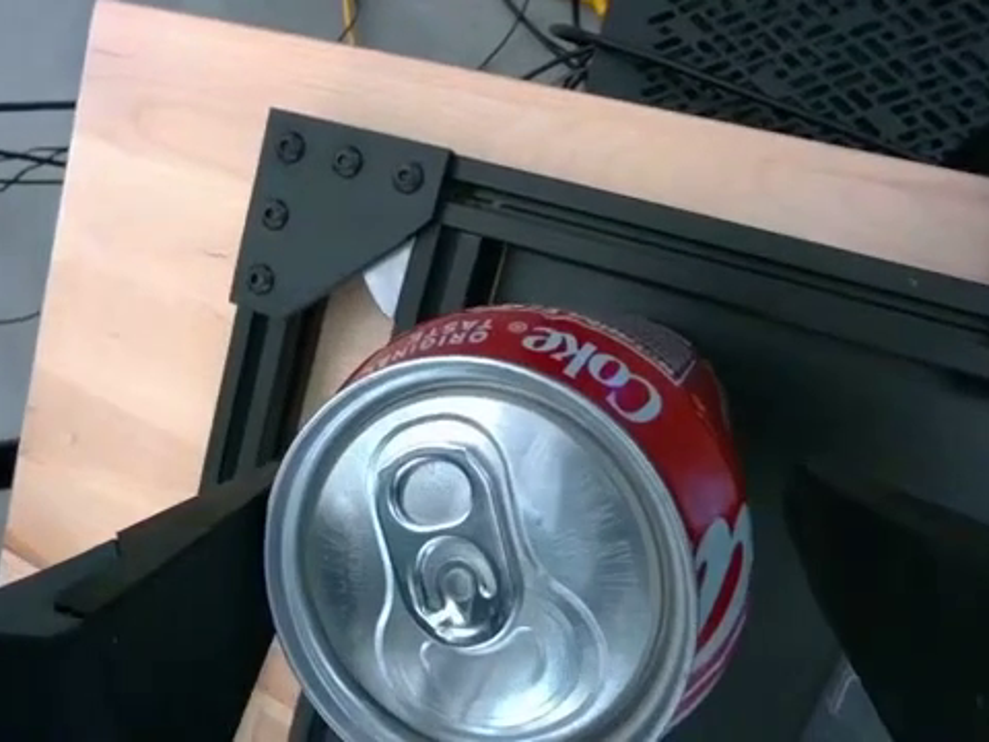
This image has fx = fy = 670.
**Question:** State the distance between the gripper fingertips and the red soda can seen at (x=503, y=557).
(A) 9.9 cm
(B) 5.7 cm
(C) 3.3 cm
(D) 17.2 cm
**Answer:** C

